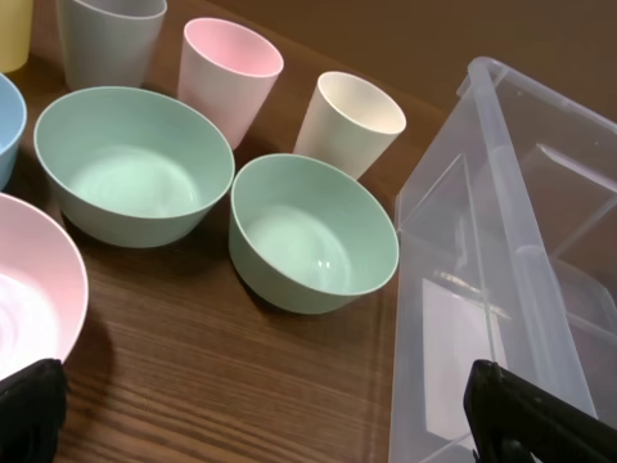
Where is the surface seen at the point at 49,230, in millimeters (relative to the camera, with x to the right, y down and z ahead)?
(-124, 0, 188)

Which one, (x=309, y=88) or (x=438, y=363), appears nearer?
(x=438, y=363)

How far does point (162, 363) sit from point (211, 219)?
4.39 inches

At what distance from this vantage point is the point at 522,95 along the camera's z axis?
1.157ft

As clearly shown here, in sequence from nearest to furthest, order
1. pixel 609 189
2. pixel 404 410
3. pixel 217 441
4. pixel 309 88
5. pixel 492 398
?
pixel 492 398 → pixel 217 441 → pixel 404 410 → pixel 609 189 → pixel 309 88

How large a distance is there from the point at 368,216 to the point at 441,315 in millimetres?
93

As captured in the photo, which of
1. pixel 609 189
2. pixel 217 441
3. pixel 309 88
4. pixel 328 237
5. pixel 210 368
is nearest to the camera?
pixel 217 441

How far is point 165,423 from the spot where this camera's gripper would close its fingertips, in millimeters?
132

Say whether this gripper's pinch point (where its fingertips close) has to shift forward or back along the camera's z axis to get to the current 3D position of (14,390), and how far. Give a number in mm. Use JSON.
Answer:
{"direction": "back", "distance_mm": 23}

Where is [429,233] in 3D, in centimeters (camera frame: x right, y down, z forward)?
(8.6, 0.1, 30.9)

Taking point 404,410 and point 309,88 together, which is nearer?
point 404,410

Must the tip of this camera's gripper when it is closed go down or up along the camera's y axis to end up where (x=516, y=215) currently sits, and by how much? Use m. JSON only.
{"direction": "up", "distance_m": 0.041}

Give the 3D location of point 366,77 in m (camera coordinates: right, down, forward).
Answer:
(0.079, -0.211, 0.582)

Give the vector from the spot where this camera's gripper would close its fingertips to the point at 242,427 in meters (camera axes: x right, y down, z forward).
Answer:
(-0.024, 0.067, 0.117)

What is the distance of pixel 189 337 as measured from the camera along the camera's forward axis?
230 mm

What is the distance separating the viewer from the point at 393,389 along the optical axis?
0.880ft

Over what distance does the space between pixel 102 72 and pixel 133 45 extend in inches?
1.34

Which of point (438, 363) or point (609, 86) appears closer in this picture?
point (438, 363)

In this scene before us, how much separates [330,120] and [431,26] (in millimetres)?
333

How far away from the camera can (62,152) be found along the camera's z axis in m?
0.25

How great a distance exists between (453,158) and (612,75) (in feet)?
1.38

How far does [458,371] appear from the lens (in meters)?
0.29

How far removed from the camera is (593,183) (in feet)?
1.26

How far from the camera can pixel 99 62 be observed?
289 mm

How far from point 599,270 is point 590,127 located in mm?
162

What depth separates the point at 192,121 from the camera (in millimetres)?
293

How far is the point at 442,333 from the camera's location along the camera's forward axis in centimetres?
31.4
